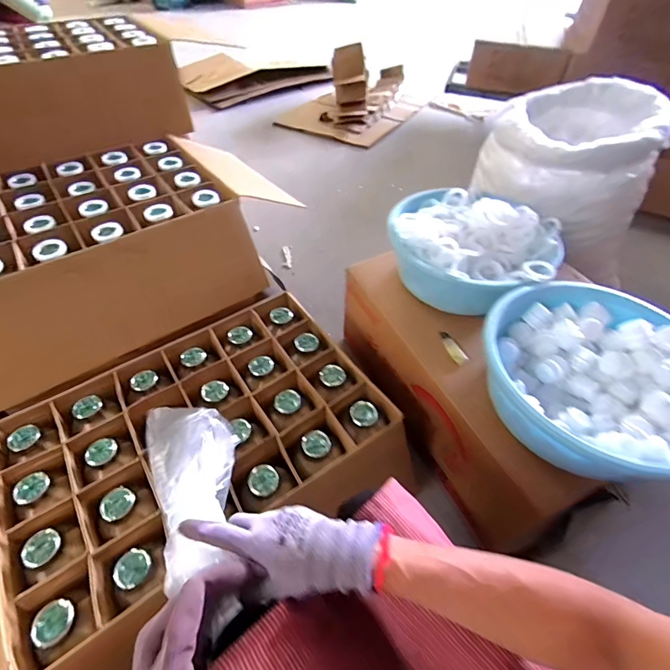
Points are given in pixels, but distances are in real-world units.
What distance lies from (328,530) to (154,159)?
109.2 centimetres

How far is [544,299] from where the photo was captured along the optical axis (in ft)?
2.483

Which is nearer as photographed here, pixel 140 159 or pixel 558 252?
pixel 558 252

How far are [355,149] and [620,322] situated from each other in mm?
1967

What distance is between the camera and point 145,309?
0.844 meters

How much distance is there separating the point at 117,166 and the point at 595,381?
48.77 inches

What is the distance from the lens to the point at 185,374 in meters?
0.851

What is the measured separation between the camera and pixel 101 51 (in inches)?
40.20

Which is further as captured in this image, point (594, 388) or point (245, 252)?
point (245, 252)

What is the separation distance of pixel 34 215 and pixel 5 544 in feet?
2.183

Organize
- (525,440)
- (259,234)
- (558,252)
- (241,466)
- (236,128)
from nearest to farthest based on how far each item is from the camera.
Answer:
(525,440)
(241,466)
(558,252)
(259,234)
(236,128)

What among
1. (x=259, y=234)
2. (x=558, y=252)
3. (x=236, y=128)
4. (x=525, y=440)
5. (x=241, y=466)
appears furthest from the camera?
(x=236, y=128)

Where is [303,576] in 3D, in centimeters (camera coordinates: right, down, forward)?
(-2.7, 21.1, 33.4)

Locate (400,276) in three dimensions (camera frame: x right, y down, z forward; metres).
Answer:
(0.151, -0.134, 0.882)

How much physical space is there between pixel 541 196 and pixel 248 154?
5.762ft

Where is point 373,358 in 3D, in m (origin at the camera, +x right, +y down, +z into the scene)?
(0.101, 0.061, 1.006)

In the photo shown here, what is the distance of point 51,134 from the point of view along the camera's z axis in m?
1.054

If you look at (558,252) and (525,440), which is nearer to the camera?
(525,440)

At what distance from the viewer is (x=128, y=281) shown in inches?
32.31

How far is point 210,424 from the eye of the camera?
1.405ft

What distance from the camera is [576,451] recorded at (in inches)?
21.06

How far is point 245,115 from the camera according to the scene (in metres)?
2.299

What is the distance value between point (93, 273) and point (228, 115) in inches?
76.32
